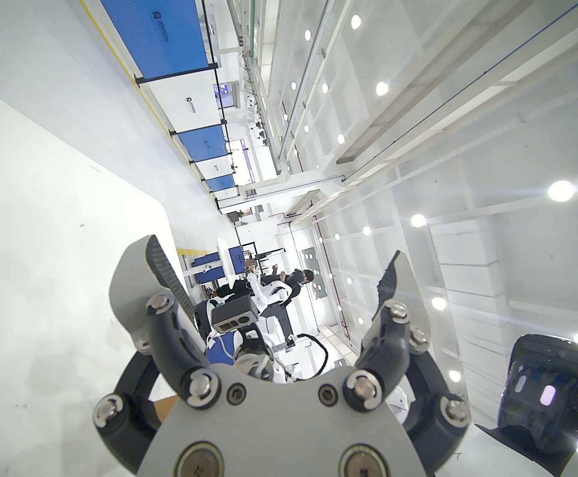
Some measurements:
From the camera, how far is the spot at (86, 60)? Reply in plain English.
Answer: I'd say 1.65m.
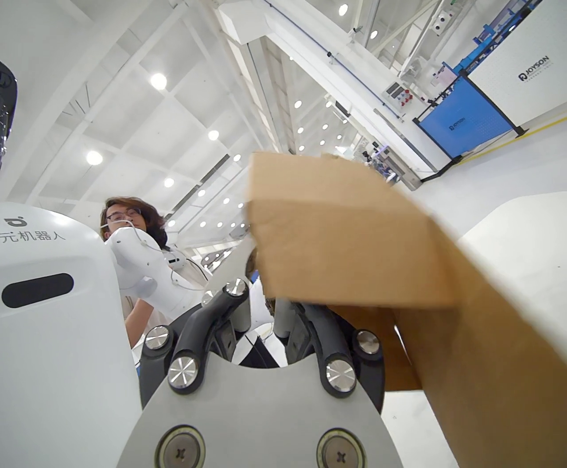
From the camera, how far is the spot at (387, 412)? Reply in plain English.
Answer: I'd say 0.29m.
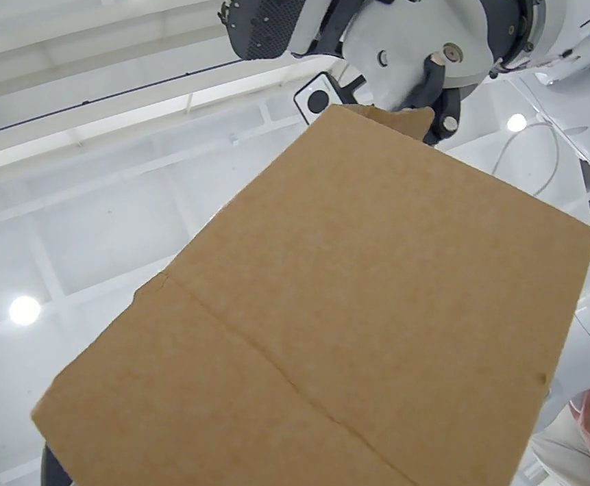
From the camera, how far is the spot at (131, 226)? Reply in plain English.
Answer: I'd say 5.69m.
